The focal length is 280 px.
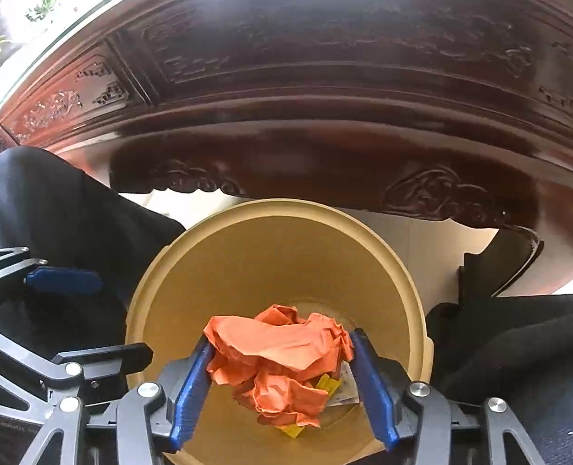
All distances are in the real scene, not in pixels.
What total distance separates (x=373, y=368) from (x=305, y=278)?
285 millimetres

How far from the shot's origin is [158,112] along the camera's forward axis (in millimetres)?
260

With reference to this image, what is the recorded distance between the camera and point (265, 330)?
4.09 inches

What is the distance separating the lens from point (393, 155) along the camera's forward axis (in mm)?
223

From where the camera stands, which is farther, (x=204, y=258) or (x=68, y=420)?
(x=204, y=258)

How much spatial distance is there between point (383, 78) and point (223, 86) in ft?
0.439

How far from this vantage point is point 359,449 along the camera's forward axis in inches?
6.68

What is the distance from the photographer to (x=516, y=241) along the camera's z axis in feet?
0.861

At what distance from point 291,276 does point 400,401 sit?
0.309 metres

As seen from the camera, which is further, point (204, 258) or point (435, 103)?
point (204, 258)

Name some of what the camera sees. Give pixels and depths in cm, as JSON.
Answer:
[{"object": "crumpled orange paper ball", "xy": [283, 360], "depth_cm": 9.1}, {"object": "bin", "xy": [236, 250], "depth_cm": 32.6}]

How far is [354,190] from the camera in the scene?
265mm

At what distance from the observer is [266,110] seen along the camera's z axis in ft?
0.759

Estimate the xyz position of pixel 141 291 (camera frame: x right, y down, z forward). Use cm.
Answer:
(-15.6, 6.0, 27.1)

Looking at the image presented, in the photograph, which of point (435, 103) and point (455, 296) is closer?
point (435, 103)

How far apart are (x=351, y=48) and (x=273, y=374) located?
0.206 meters

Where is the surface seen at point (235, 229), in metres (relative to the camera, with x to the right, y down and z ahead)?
(-0.054, -0.003, 0.301)

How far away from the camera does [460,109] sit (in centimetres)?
17.1
